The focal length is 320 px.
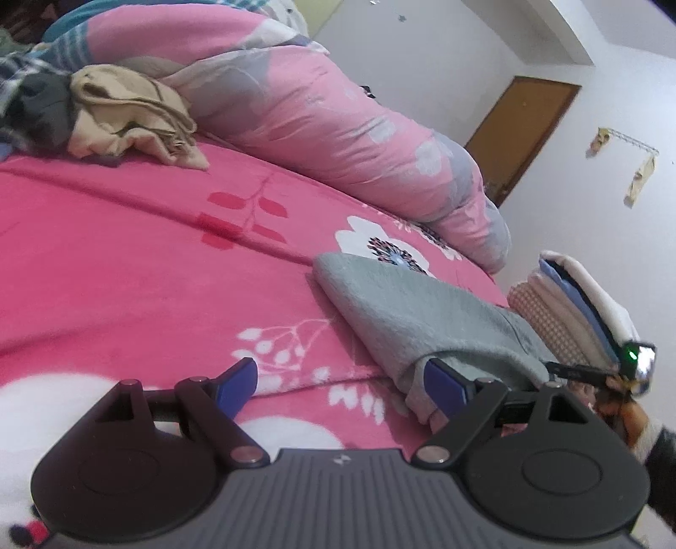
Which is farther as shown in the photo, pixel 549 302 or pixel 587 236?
pixel 587 236

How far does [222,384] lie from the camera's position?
10.2 cm

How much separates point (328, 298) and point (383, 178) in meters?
0.429

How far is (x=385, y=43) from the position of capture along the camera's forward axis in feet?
6.223

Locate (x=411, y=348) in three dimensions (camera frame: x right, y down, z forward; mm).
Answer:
(47, 40, 202)

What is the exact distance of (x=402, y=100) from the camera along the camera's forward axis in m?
2.218

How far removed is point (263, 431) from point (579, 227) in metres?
1.879

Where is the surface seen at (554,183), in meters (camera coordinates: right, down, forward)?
(1.363, -0.664, 1.588)

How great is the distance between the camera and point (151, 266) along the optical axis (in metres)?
0.192

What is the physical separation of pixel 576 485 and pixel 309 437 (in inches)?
5.62

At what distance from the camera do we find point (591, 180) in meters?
1.334

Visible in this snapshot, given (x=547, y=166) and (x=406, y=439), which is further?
(x=547, y=166)

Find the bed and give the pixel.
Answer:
(127, 262)

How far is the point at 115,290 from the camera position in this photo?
0.155 m

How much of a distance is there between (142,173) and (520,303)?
0.728 metres

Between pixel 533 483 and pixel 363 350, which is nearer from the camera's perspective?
pixel 533 483

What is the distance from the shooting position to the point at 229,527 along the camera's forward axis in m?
0.038

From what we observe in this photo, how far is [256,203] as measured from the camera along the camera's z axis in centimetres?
38.9
